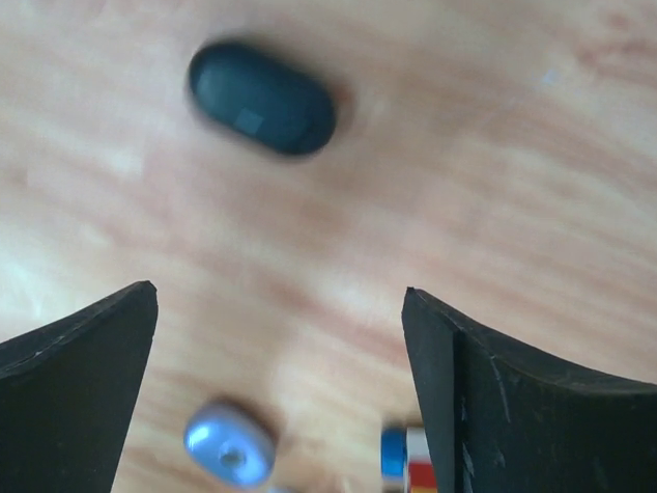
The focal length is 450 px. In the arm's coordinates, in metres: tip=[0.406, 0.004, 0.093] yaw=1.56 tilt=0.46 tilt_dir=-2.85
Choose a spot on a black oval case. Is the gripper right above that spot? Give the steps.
Black oval case: pixel (261, 98)
Where the gripper would land: (309, 208)
Offset right in the picture ≈ -0.016 m
Offset up in the picture ≈ 0.057 m
Picture right, in the arm's axes = (cos(yaw), sin(yaw)) = (cos(1.56), sin(1.56)) = (0.011, 1.000)
Picture up, in the arm's axes = (-sin(yaw), cos(yaw)) = (-1.000, 0.011)
Move = offset right · picture right + offset up · picture up = -0.016 · (0.011, 1.000) + 0.057 · (-1.000, 0.011) = (-0.057, -0.015) m
Target = tip + move = (0.406, 0.004) + (-0.057, -0.015) = (0.349, -0.011) m
Length of the move = √((-0.057)² + (-0.015)²) = 0.059 m
Lined up (within 0.02 m)? 0.059 ≥ 0.02, so no
